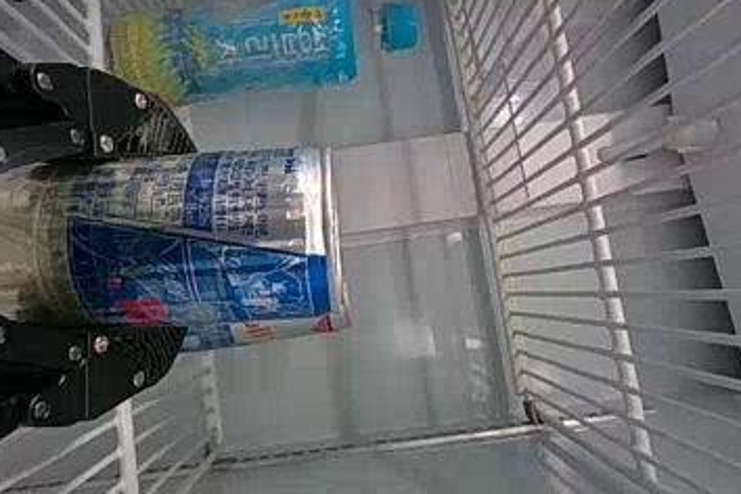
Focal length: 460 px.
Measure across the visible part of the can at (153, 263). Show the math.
True size ≈ 4.8 cm
Endpoints: (145, 162), (158, 323)
Size in the image = √((158 − 145)² + (323 − 162)²) = 162 px
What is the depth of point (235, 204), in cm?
12.4
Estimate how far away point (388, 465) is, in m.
0.352
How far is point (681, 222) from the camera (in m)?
0.431
